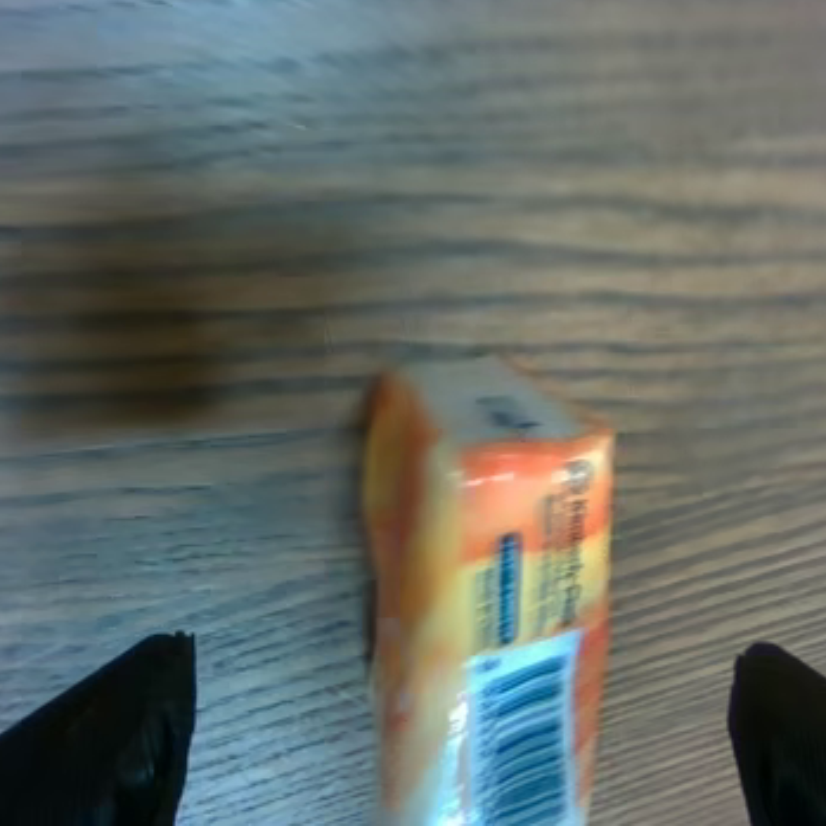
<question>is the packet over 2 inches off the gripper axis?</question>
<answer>No.</answer>
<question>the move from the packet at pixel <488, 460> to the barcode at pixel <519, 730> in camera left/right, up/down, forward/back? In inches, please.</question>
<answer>0.2 to the right / 1.4 down / 0.3 forward</answer>
